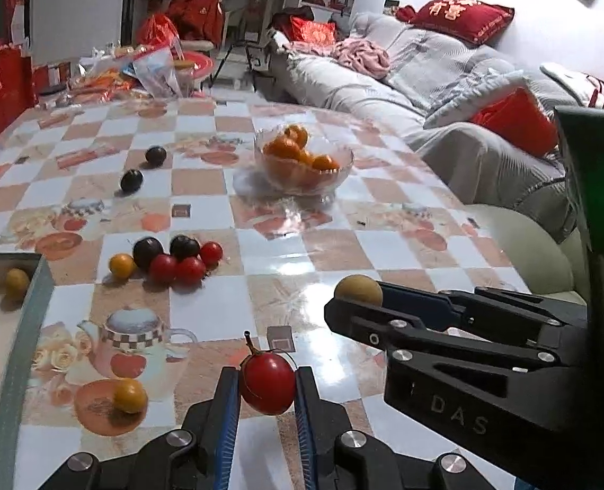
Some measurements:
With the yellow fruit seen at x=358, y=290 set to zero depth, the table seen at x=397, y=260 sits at 7 in.
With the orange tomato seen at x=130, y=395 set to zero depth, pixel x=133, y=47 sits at 35 in.
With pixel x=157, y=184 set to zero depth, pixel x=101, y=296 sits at -5 in.
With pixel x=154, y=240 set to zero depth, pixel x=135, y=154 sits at 6 in.
